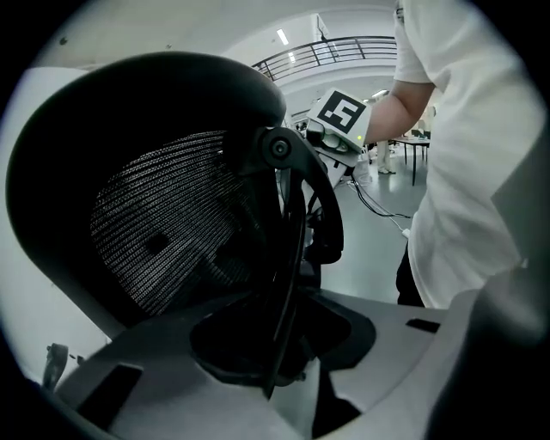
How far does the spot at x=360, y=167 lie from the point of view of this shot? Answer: Approx. 304.8 cm.
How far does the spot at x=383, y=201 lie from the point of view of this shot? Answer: Approx. 159.2 cm.
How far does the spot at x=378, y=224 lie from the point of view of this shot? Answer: Approx. 130.8 cm.
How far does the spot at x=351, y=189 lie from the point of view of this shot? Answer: Approx. 222.8 cm.
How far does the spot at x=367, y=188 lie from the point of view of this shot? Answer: Approx. 205.0 cm.
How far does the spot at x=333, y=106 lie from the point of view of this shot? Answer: Approx. 13.9 cm.
